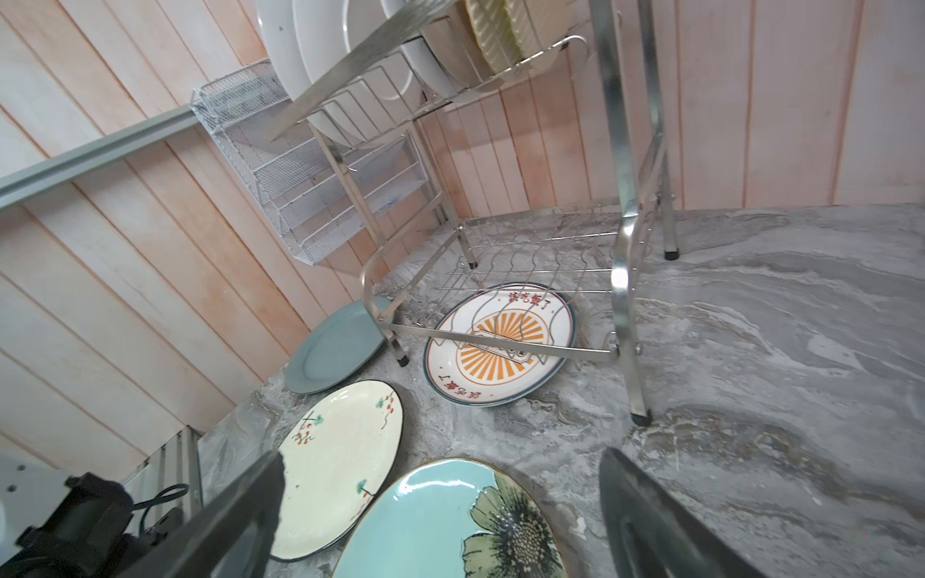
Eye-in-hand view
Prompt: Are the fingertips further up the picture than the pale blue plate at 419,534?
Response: Yes.

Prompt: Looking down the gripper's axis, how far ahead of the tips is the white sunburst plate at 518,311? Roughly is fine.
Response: Looks like 35 centimeters.

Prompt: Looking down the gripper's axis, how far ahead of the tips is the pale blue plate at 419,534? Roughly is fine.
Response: Looks like 10 centimeters.

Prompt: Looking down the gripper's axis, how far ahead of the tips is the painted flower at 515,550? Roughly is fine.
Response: Looks like 7 centimeters.

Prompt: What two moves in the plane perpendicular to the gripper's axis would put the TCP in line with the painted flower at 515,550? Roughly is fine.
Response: It's 5 centimeters right and 19 centimeters down in the gripper's frame.

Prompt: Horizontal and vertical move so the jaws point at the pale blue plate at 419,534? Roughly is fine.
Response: Translate 2 centimeters left and 22 centimeters down.

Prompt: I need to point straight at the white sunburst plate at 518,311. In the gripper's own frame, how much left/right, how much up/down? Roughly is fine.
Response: Shift 11 centimeters right and 16 centimeters down.

